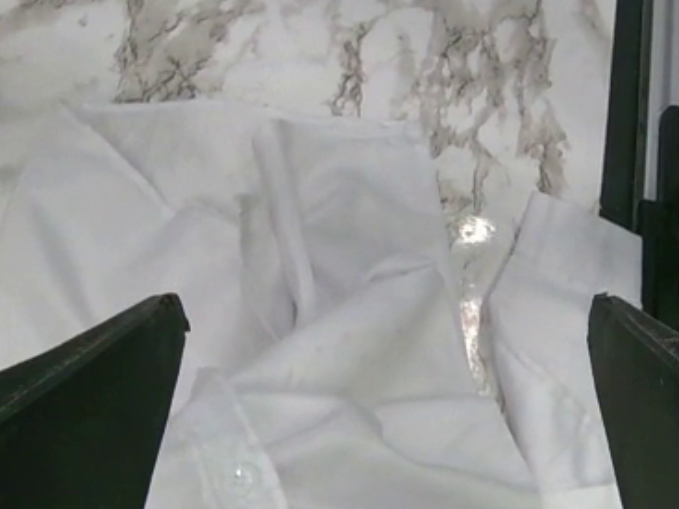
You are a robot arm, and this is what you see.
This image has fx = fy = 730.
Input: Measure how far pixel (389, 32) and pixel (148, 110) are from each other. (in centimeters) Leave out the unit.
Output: 18.8
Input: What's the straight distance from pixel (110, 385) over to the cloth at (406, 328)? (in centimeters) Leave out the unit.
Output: 28.8
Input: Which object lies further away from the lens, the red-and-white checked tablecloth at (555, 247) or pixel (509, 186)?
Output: No red-and-white checked tablecloth in this image
